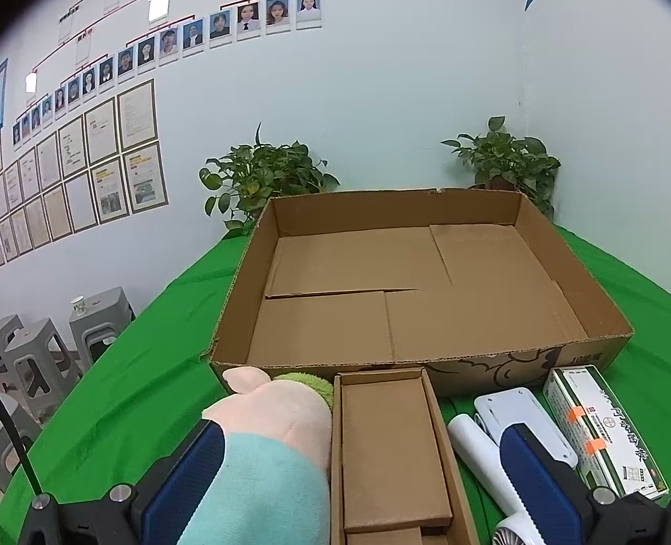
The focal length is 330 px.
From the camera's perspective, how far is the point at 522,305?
38.9 centimetres

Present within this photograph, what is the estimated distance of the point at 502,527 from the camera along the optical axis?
0.134 meters

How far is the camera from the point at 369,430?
0.220 meters

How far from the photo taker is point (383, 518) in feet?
0.515

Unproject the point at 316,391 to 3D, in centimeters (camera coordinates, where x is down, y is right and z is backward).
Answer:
(9.2, -1.6, -24.6)

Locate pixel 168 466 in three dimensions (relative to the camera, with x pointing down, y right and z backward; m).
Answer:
(0.051, -0.048, -0.072)

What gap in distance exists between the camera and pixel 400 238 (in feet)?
1.763

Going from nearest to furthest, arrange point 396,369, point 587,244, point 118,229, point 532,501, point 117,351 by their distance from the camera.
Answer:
point 532,501 → point 396,369 → point 117,351 → point 587,244 → point 118,229

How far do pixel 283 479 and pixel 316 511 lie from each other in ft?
0.084

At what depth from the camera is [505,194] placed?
52.2 cm

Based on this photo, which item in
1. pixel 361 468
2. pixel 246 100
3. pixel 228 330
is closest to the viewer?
pixel 361 468

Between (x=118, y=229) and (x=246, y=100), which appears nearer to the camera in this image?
(x=246, y=100)

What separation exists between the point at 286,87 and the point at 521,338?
4.271 ft

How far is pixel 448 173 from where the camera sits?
131.9cm

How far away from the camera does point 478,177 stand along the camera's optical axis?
3.768 feet

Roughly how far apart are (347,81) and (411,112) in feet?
0.950

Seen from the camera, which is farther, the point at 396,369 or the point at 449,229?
the point at 449,229

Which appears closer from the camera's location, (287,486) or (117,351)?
(287,486)

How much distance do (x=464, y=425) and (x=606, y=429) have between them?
13.2 centimetres

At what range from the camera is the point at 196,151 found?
133.9cm

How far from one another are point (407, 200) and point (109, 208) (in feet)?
5.324

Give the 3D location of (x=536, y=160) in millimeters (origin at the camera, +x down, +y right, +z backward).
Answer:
(-439, 713, -998)

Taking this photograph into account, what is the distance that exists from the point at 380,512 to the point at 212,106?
5.012 ft
